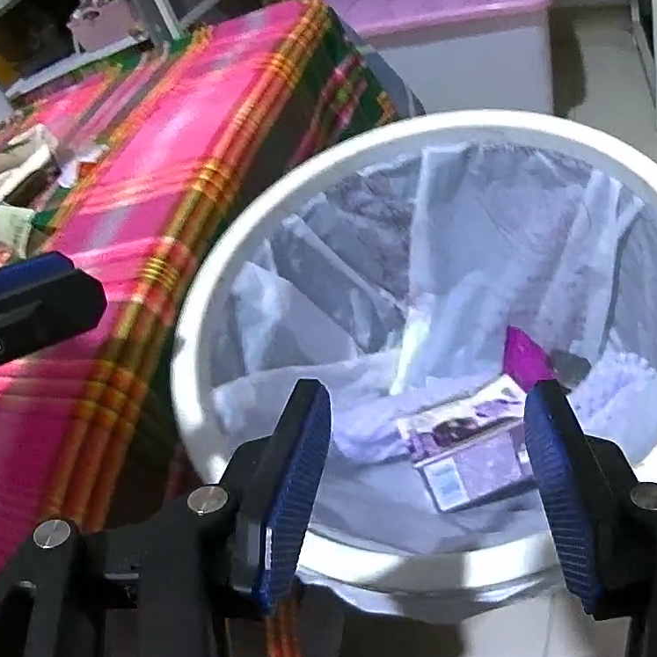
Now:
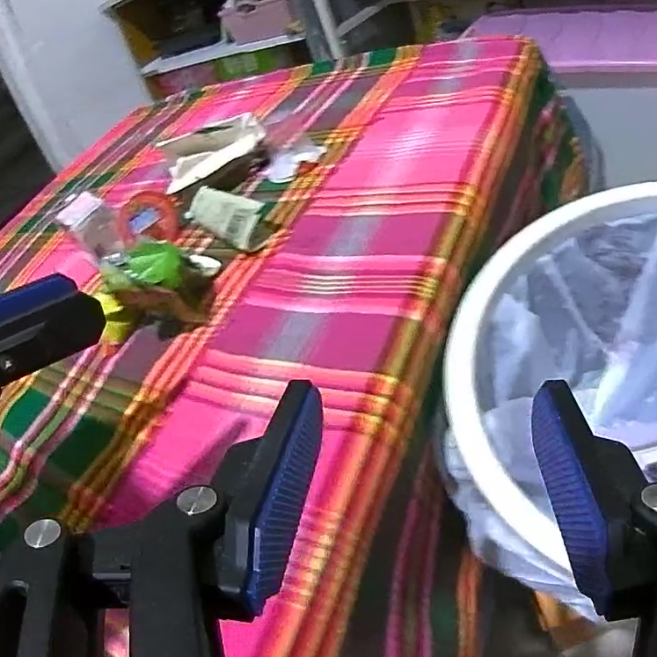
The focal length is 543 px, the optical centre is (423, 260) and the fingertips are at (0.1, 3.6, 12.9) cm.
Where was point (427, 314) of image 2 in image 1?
[150, 295]
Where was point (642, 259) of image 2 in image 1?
[409, 204]
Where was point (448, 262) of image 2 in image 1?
[177, 239]
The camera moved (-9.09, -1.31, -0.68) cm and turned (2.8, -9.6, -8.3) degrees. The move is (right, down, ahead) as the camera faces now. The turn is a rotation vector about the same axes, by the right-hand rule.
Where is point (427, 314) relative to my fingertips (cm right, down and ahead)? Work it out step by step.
Match in image 1: (150, 295)
Lens distortion: too large to triangulate
Depth ≈ 25.3 cm
Right of the camera = (x − centre x) × depth / focal length = (427 − 423) × 25.3 / 543 = 0.2 cm
Down from the camera = (y − centre y) × depth / focal length = (314 − 260) × 25.3 / 543 = 2.5 cm
From the fingertips = (right, down, depth) − fingertips = (0.2, 2.5, 25.3) − (0.1, 3.6, 12.9) = (0.1, -1.1, 12.4) cm
Would the fingertips close on that exact spot? no
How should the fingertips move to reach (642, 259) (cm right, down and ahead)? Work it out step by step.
Match in image 1: (409, 204)
Lens distortion: too large to triangulate
Depth ≈ 32.9 cm
Right of the camera ≈ 14.1 cm
Down from the camera ≈ -0.1 cm
From the fingertips = (right, down, depth) − fingertips = (14.1, -0.1, 32.9) − (0.1, 3.6, 12.9) = (14.0, -3.7, 20.0) cm
Would the fingertips close on that exact spot? no
